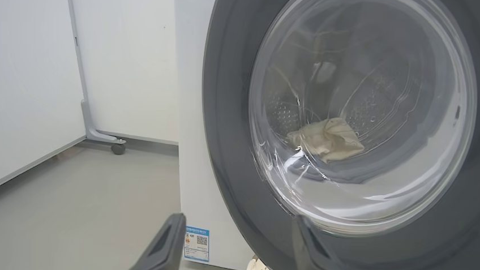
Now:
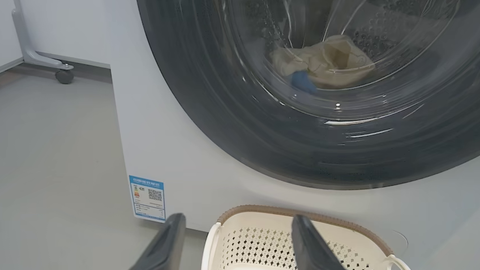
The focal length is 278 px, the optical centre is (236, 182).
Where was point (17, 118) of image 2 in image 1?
[83, 183]
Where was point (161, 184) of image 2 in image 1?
[207, 232]
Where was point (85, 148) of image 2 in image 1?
[139, 206]
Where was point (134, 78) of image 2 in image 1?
[193, 157]
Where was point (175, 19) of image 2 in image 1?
[224, 122]
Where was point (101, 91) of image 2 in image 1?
[148, 161]
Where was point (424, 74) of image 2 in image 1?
[395, 145]
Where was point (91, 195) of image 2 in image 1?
[147, 244]
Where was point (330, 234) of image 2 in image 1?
hidden
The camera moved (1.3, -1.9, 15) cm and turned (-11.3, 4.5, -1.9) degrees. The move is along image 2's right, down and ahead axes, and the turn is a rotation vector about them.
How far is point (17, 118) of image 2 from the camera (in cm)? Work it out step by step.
Match in image 1: (83, 183)
Lens distortion: too large to triangulate
Estimated depth ≈ 82.4 cm
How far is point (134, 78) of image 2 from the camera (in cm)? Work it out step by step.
Match in image 1: (193, 157)
Lens distortion: small
Corrected for the turn = (193, 157) rotated by (11.3, -4.5, 1.9) degrees = (170, 97)
Shift in x = 170 - 134 = 36 px
Pixels from centre = 170 - 236 = -66 px
Depth = (focal length · move right - pixels from centre · move ahead) / shift = (278 · 1.3 - (-66) · 15) / 36 = (361.4 - (-990)) / 36 = 1351.4 / 36 = 37.5 cm
